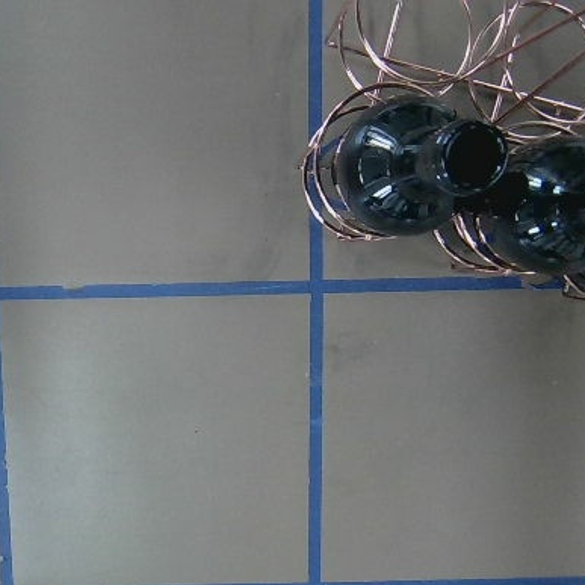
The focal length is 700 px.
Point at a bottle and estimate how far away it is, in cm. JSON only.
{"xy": [408, 157], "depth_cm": 32.2}
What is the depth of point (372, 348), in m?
0.533
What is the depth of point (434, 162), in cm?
27.4
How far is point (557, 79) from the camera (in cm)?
50.6
